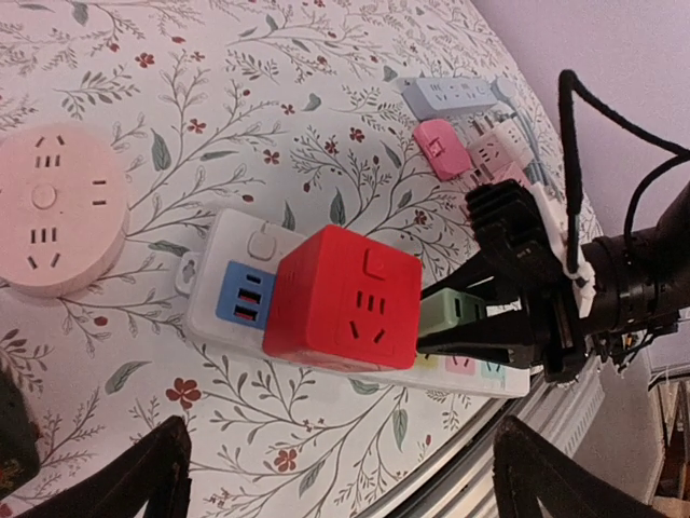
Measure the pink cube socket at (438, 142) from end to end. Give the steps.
Actual size: about 6.6 cm
Edge pixels: (426, 120), (457, 175)
Size in pixels = sqrt((457 - 426)^2 + (175 - 120)^2) = 63 px
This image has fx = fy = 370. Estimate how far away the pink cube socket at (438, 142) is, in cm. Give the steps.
Depth = focal length * actual size / size in pixels = 370 * 6.6 / 63 = 38.8 cm
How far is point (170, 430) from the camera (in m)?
0.08
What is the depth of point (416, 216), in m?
0.33
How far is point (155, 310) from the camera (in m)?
0.20
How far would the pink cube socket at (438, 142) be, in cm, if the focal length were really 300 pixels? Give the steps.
Depth = focal length * actual size / size in pixels = 300 * 6.6 / 63 = 31.4 cm
